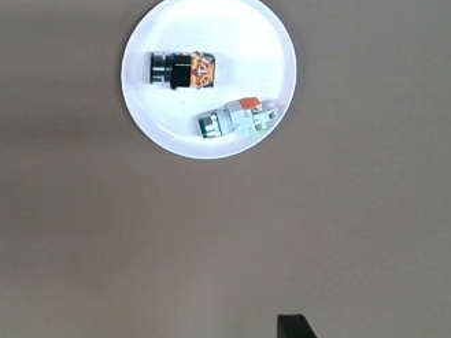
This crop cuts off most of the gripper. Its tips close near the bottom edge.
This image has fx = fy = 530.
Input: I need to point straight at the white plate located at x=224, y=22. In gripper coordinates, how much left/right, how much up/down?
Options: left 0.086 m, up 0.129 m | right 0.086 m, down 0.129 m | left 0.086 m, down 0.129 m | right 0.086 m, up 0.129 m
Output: right 0.086 m, up 0.129 m
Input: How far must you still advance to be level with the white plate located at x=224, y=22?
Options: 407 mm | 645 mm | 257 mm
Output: 407 mm
